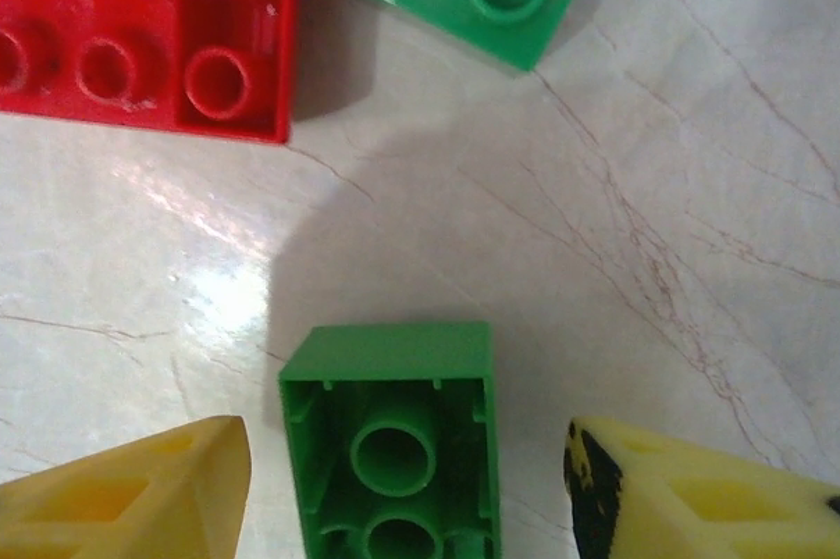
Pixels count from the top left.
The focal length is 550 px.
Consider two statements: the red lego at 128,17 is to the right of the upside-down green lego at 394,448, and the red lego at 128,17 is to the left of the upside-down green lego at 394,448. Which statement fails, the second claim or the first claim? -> The first claim.
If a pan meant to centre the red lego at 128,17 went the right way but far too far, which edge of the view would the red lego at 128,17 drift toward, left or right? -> Right.
